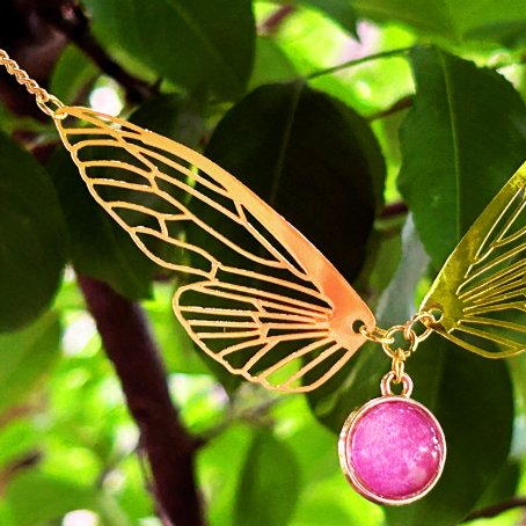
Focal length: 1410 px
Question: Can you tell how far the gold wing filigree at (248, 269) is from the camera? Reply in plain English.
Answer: Approximately 191 millimetres.

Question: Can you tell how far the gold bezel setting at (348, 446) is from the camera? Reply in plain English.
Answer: Approximately 178 millimetres.

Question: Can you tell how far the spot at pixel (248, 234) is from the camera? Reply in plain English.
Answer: Approximately 192 millimetres.

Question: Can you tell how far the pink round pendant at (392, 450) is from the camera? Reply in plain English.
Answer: Approximately 175 millimetres.

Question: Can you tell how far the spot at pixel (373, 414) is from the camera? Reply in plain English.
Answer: Approximately 178 millimetres.

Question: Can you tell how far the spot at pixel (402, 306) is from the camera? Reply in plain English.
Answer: Approximately 203 millimetres.

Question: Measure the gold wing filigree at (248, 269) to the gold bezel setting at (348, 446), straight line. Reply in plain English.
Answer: I get 29 millimetres.

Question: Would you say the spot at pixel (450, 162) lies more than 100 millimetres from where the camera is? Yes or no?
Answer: yes

